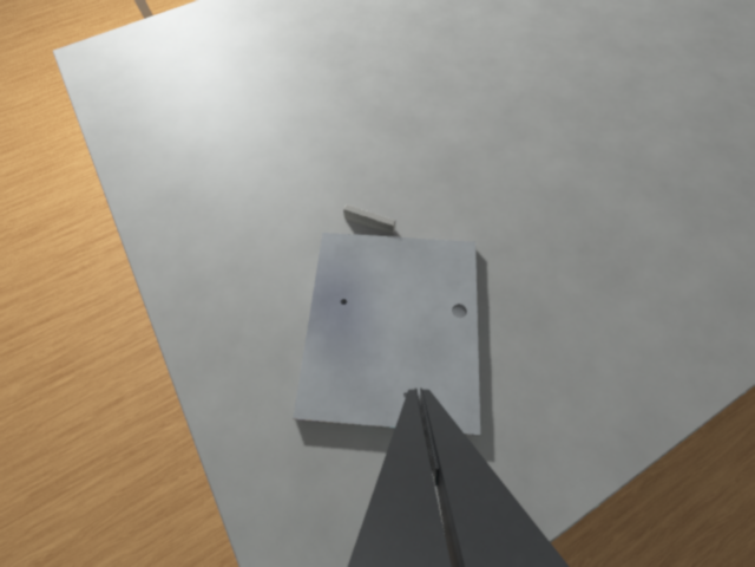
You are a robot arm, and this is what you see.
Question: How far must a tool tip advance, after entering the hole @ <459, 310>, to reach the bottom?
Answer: Approximately 0.010 m.

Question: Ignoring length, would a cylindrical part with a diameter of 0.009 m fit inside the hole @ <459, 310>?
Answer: Yes.

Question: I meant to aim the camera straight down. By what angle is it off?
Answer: Approximately 24°.

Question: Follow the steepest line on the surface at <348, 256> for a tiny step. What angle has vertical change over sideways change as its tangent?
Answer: Approximately 0°.

